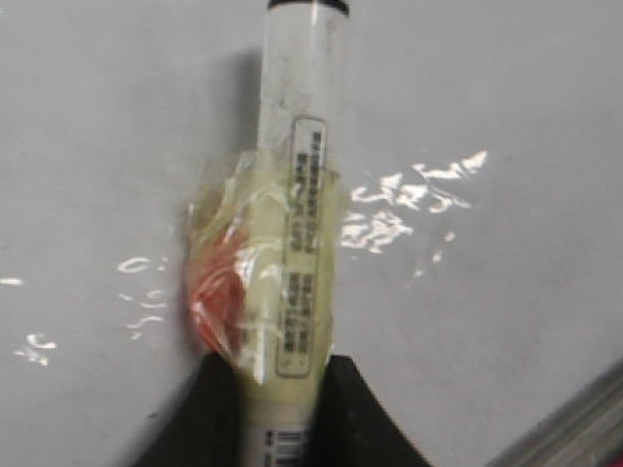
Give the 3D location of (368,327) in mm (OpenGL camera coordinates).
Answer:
(12, -21, -143)

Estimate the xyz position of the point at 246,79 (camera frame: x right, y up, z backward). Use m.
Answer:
(-0.013, 0.031, -0.129)

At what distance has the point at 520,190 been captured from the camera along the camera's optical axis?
170mm

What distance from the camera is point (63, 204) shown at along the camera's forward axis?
11.1 centimetres

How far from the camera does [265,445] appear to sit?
0.098 meters

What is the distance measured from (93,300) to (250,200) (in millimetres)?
36

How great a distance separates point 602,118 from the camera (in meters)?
0.189

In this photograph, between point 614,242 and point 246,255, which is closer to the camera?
point 246,255

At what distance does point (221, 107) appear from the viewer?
0.126 m

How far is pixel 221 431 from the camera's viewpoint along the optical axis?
8.8 centimetres

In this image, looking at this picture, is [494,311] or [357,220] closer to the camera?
[357,220]

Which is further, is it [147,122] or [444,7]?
[444,7]

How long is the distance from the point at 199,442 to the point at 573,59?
15.2cm

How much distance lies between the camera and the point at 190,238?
11.1cm

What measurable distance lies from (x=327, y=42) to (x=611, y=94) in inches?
4.84

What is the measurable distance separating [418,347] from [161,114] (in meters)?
0.078

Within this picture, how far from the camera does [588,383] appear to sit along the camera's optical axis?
7.16 inches

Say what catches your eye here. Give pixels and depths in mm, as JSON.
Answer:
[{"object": "marker", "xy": [299, 221], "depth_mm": 100}]
